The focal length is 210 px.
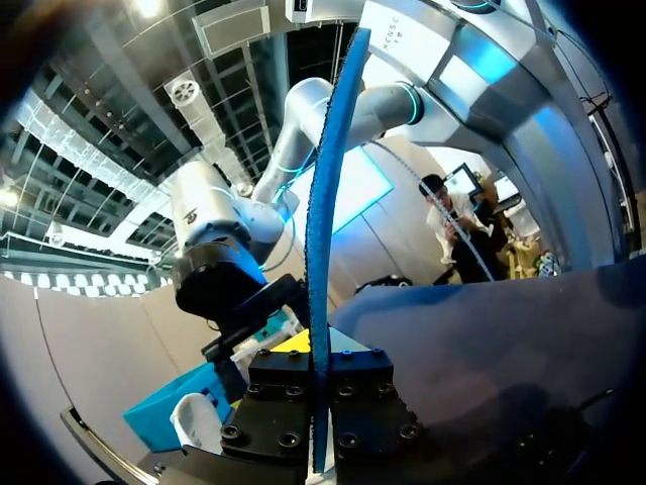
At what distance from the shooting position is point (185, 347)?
78.38 inches

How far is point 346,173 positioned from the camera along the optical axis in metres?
1.85

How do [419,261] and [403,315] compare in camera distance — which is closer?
[403,315]

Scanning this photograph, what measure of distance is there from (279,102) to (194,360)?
5.58 metres

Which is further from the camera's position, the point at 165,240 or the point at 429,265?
the point at 165,240

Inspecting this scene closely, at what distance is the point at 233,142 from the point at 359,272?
5.04 metres

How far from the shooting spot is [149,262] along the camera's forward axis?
17.931ft

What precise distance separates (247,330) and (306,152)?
1.388 feet

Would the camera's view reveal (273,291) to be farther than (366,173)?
No

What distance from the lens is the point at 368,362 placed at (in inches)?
2.95

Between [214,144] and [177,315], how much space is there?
3.86m

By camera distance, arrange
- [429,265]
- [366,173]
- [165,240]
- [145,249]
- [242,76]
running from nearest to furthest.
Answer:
1. [366,173]
2. [429,265]
3. [242,76]
4. [145,249]
5. [165,240]

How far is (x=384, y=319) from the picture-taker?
507 mm

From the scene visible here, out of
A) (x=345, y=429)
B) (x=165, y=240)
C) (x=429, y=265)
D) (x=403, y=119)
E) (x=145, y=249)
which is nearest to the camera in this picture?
(x=345, y=429)

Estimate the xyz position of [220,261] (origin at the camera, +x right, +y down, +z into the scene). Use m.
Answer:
(-0.075, 0.010, 0.147)

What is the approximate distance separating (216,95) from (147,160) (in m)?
2.16

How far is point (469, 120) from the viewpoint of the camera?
0.33m

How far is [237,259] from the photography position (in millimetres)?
170

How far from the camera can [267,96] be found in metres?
4.25

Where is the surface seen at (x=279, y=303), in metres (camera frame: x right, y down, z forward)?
(-0.039, 0.052, 0.189)

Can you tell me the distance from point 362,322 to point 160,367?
2.38 meters

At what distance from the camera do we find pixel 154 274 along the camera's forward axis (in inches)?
219.72

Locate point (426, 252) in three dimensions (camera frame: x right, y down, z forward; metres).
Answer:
(1.110, 0.050, 2.070)
